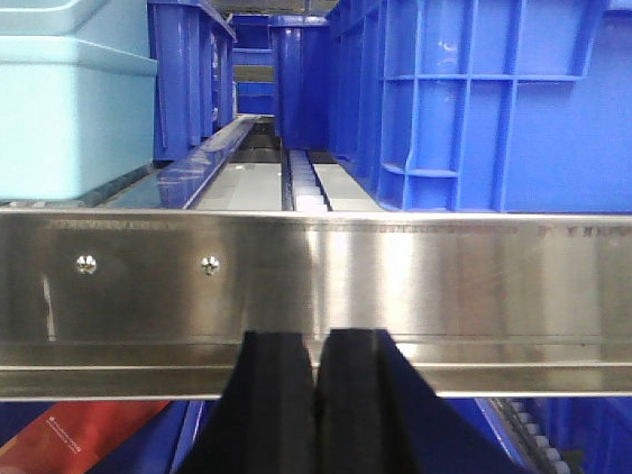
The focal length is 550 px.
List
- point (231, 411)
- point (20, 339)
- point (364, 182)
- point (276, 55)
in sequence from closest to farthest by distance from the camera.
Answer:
point (231, 411)
point (20, 339)
point (364, 182)
point (276, 55)

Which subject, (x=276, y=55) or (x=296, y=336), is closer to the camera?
(x=296, y=336)

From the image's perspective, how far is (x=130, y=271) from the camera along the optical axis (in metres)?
0.262

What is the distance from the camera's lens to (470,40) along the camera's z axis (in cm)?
30.2

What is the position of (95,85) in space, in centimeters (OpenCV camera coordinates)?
(-14.7, -10.1, 37.0)

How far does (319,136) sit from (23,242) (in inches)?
20.45

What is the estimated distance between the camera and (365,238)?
26.8 centimetres

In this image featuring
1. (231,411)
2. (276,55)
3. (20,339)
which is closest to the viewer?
(231,411)

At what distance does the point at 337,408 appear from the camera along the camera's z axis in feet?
0.300

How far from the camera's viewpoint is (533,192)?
1.088ft

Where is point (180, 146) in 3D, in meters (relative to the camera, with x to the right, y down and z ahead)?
(-0.140, -0.093, 0.571)

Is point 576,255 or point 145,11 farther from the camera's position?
point 145,11

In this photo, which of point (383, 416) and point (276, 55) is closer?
point (383, 416)

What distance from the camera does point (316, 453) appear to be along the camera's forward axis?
8.2 cm

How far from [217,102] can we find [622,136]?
525mm

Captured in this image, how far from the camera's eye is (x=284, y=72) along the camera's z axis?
71.8cm

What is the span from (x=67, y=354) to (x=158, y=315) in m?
0.048

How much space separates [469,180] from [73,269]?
0.218 meters

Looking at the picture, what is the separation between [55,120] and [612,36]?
327 mm

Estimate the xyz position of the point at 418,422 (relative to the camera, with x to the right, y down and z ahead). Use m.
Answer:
(0.015, 0.026, 0.081)

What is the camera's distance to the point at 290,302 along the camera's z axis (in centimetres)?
27.3

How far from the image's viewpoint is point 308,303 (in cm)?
27.4

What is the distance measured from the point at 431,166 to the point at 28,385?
0.786 feet
